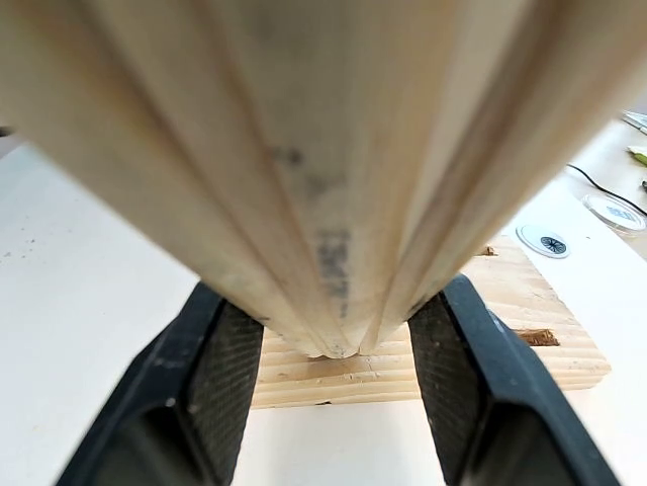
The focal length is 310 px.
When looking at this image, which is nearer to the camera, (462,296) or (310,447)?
(462,296)

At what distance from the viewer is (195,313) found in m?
0.064

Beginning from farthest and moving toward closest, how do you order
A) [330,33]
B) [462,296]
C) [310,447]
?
1. [310,447]
2. [462,296]
3. [330,33]

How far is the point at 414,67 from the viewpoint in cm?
3.9

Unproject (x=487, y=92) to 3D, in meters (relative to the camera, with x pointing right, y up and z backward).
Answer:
(0.021, 0.022, -0.042)

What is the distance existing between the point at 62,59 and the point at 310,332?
7.0 centimetres

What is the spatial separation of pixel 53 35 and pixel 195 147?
0.022 meters

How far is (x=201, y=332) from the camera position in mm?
61

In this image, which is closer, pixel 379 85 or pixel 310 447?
pixel 379 85

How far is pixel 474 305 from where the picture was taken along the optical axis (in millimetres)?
66

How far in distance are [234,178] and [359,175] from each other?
0.063ft

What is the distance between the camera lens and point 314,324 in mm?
77

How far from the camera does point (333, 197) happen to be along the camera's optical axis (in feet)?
0.160

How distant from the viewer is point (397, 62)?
3.8cm

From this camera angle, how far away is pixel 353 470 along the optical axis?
0.155 metres

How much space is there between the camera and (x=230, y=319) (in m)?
0.067

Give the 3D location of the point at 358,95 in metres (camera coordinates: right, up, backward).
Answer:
(0.004, 0.020, -0.040)

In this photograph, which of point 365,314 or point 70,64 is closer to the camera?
point 70,64

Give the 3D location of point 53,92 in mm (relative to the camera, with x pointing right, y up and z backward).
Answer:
(-38, 22, -42)

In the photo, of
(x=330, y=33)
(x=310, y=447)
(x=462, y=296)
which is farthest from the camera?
(x=310, y=447)

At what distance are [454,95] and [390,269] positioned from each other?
3.2 cm

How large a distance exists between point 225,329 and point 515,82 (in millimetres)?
65
